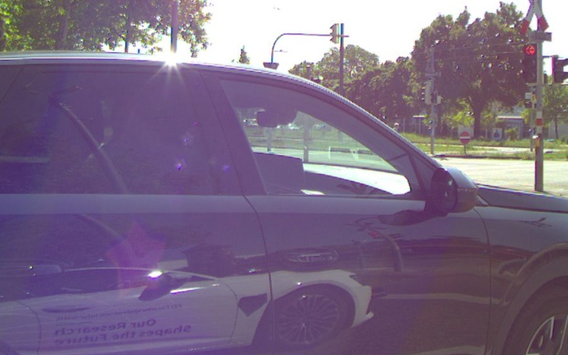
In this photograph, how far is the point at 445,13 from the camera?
224 feet

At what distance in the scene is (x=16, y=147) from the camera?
1791 mm

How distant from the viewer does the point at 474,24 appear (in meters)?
65.0

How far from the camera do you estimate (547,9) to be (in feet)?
48.4

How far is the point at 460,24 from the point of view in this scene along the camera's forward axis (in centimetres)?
6353

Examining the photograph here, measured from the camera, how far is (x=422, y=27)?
67256mm

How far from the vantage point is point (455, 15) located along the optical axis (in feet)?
215

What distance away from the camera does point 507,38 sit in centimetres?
6717

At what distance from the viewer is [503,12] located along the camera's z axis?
67157 mm
